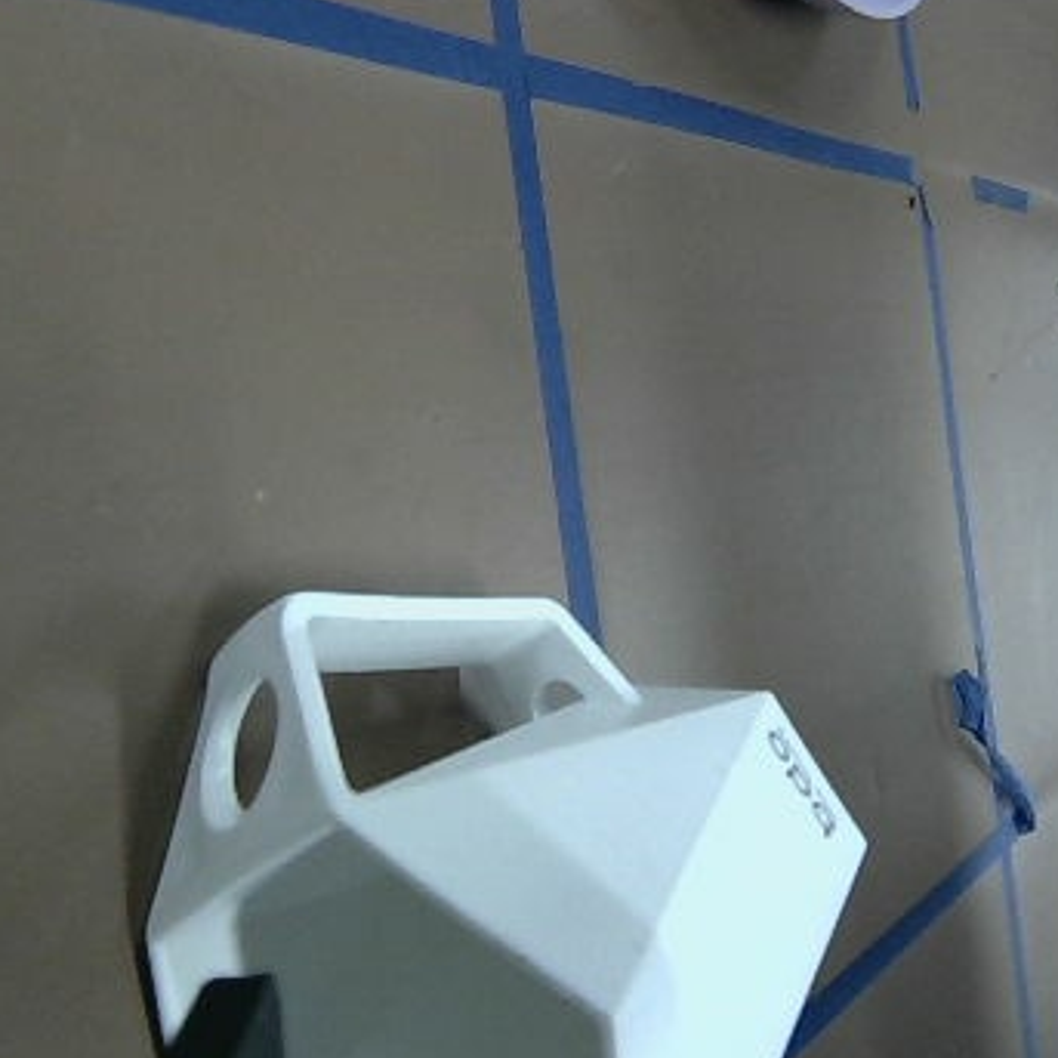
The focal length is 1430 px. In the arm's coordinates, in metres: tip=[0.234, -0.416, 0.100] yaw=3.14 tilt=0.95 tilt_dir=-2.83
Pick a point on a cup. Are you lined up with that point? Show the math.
Cup: at (516, 951)
Where the gripper would land if lowered straight down: (531, 964)
Error right in the image ~ -0.001 m
Error up in the image ~ 0.001 m
Image right, in the arm's axes = (cos(yaw), sin(yaw)) = (cos(3.14), sin(3.14)) = (-1.000, 0.002)
Image up, in the arm's axes = (-sin(yaw), cos(yaw)) = (-0.002, -1.000)
Move = error right * image right + error up * image up = -0.001 * (-1.000, 0.002) + 0.001 * (-0.002, -1.000) = (0.001, -0.001) m
Goal = tip + move = (0.234, -0.416) + (0.001, -0.001) = (0.235, -0.417) m
Distance to move = sqrt(0.001**2 + (-0.001)**2) = 0.001 m
Lined up (within 0.02 m)? 0.001 < 0.02, so yes
